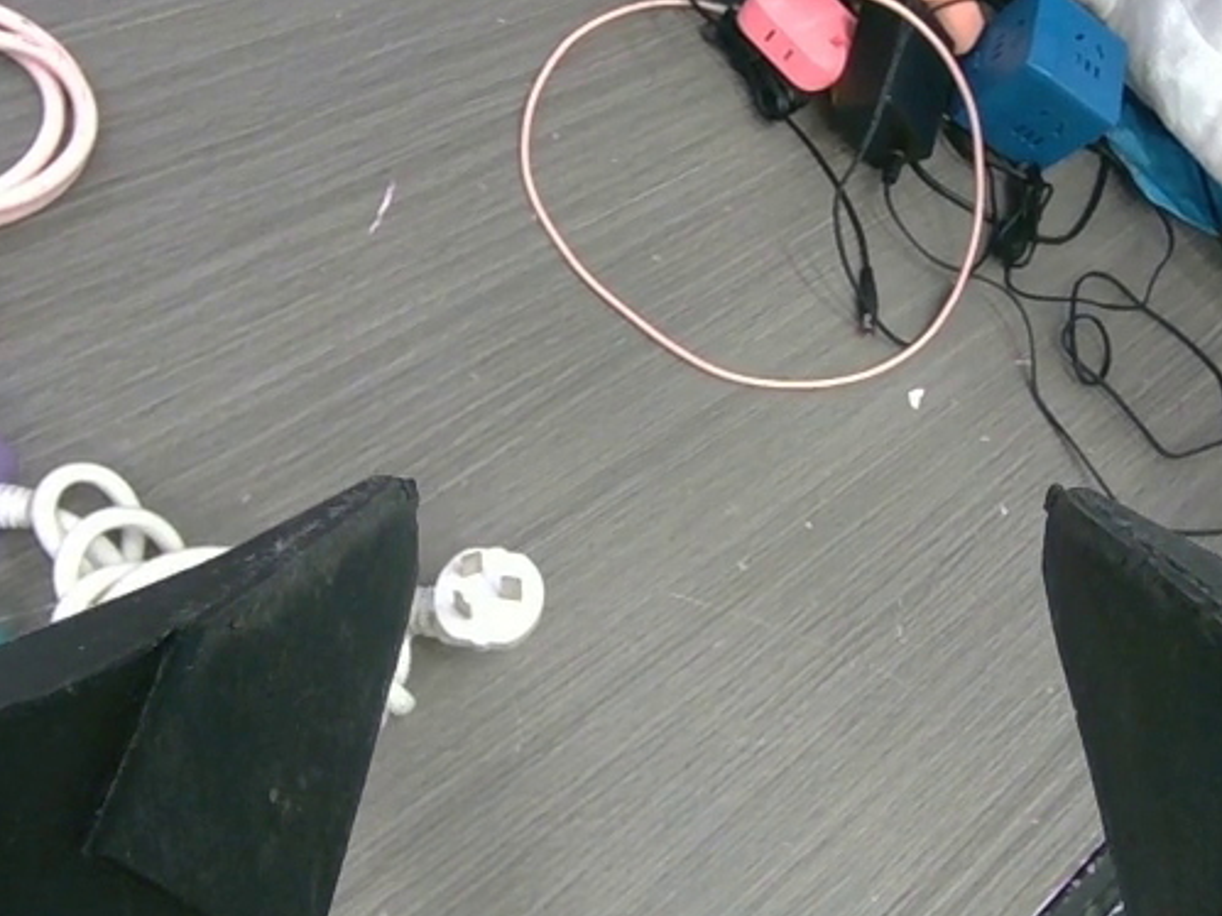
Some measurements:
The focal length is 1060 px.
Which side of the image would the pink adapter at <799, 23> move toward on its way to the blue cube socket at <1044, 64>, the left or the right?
right
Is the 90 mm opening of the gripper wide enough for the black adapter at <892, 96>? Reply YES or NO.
YES.
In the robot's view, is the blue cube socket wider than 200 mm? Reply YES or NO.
NO.
